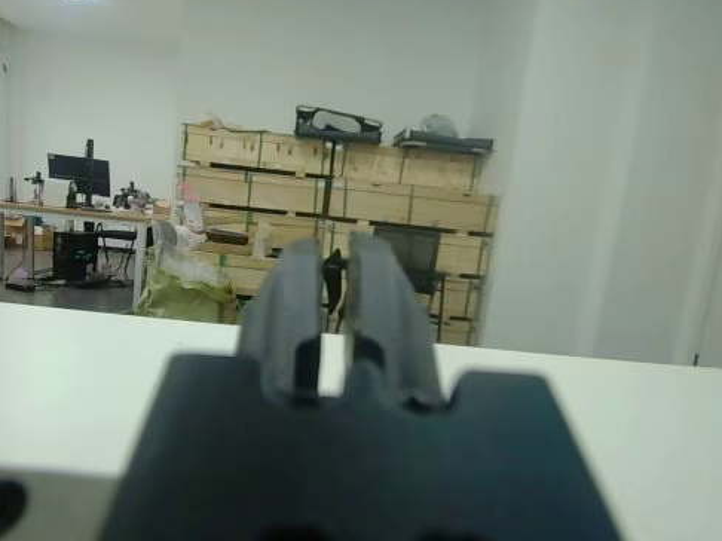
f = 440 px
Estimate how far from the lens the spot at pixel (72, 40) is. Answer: About 4417mm.
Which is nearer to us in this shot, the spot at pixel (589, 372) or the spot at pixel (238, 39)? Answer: the spot at pixel (589, 372)
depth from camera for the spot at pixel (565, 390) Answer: It's about 549mm away.
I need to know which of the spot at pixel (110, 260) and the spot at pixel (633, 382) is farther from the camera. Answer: The spot at pixel (110, 260) is more distant.
